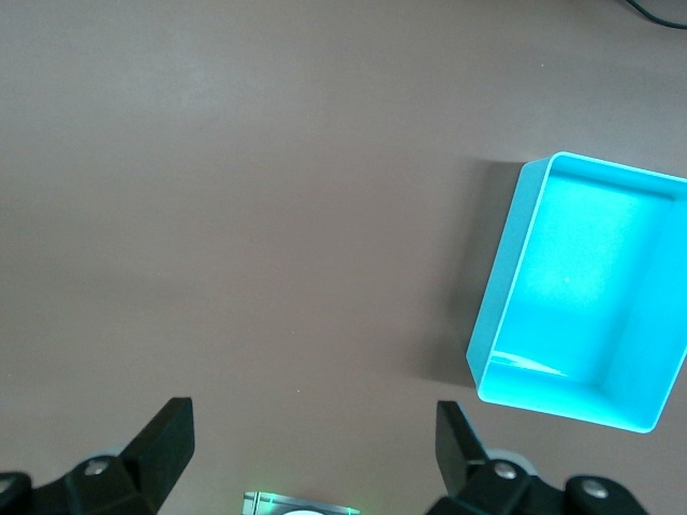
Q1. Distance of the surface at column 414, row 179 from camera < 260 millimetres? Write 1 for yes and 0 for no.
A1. 0

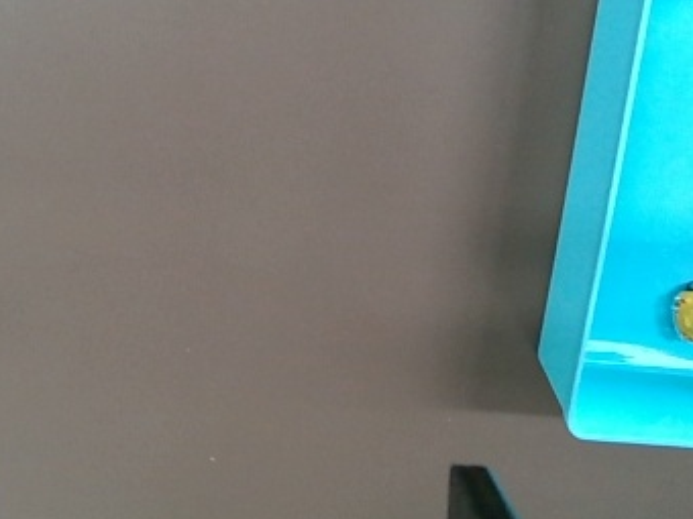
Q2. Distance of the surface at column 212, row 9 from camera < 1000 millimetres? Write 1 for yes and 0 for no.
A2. 1

